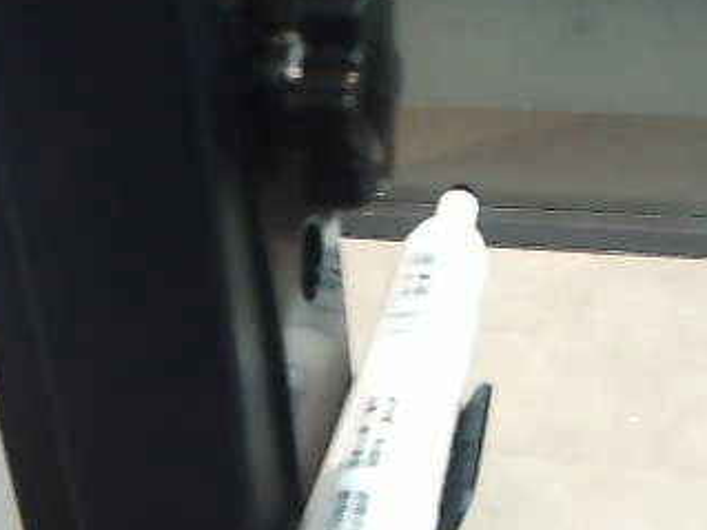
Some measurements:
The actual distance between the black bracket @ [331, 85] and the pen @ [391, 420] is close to 0.046 m.
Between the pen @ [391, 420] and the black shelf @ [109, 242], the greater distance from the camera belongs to the pen.
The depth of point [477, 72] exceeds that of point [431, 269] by 1.515 m.
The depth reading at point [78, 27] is 0.081 m.
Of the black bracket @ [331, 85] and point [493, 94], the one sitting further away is point [493, 94].
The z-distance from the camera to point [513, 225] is 1.767 m.
